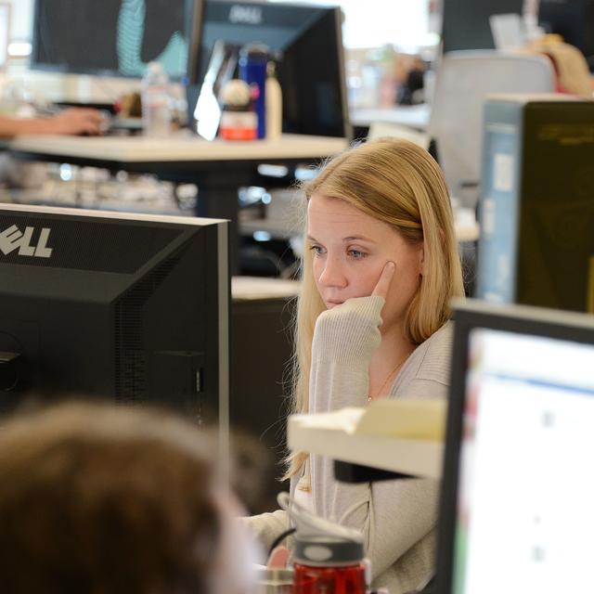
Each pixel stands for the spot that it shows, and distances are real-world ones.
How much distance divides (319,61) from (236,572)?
5.38 m

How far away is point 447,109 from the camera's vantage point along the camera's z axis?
7110 millimetres

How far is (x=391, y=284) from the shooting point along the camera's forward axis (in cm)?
264

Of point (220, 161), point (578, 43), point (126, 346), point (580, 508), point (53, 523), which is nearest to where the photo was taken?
point (53, 523)

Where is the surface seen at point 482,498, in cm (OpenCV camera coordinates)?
(12, 13, 138)

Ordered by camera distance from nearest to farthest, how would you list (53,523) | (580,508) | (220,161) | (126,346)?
1. (53,523)
2. (580,508)
3. (126,346)
4. (220,161)

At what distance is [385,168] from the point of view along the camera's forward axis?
8.65 feet

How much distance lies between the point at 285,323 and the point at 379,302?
2.05 meters

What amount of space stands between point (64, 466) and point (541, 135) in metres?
0.78

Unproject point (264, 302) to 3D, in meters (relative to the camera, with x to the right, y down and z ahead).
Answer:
(-0.06, 0.01, 4.31)

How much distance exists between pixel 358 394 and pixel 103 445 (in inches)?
46.5

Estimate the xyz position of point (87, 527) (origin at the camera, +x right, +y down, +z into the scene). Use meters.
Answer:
(-0.10, 0.11, 1.03)

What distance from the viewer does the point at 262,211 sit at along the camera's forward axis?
803cm

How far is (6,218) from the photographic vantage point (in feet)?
7.09

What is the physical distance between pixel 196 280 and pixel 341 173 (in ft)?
2.20

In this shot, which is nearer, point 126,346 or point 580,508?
point 580,508

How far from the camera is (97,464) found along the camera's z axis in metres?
1.07

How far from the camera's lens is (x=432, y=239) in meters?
2.63

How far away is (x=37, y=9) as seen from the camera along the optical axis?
706 centimetres

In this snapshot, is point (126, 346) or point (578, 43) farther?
point (578, 43)

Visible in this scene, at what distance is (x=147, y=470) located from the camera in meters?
1.06

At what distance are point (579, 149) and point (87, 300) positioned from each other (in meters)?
0.52

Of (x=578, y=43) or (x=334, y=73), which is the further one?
(x=578, y=43)
